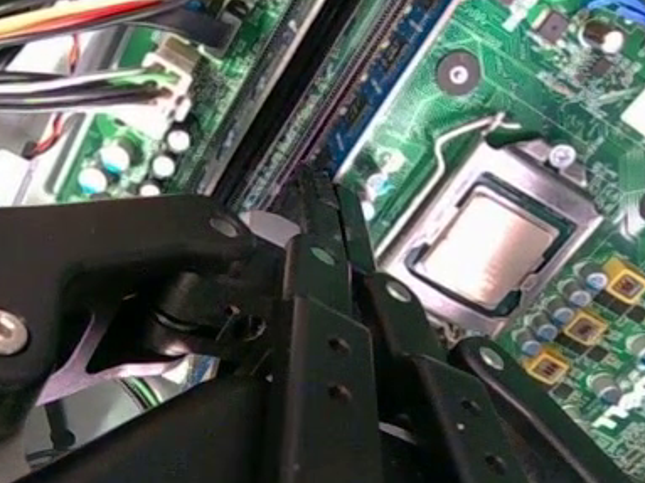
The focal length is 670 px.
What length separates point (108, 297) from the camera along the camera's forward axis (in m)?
0.098

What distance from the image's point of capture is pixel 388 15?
0.172m

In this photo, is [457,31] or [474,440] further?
[457,31]

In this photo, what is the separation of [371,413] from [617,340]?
167mm

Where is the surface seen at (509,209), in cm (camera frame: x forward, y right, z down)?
(19.7, 5.3, -0.9)

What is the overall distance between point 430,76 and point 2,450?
0.477 ft

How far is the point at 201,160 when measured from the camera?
17.8 centimetres

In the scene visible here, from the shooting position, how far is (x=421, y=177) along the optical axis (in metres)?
0.196

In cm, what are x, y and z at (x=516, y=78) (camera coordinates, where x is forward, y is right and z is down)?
(18.4, 5.1, -4.4)

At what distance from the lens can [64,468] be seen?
6.6cm

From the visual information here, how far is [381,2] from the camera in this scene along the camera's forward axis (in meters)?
0.171

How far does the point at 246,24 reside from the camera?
0.562ft

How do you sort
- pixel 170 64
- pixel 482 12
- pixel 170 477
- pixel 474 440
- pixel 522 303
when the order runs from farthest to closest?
pixel 522 303 → pixel 482 12 → pixel 170 64 → pixel 474 440 → pixel 170 477

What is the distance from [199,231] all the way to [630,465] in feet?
0.700

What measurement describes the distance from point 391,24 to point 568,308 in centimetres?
10.2

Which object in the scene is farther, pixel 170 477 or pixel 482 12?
pixel 482 12

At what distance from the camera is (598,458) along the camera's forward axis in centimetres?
10.8

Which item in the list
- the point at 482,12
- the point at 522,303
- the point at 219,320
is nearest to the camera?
the point at 219,320

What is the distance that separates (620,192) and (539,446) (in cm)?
11.5

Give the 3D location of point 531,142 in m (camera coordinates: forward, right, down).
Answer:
(0.190, 0.057, -0.027)

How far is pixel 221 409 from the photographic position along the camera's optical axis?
0.083 m

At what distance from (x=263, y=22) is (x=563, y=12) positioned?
7.7 cm

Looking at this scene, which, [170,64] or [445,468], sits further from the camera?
[170,64]
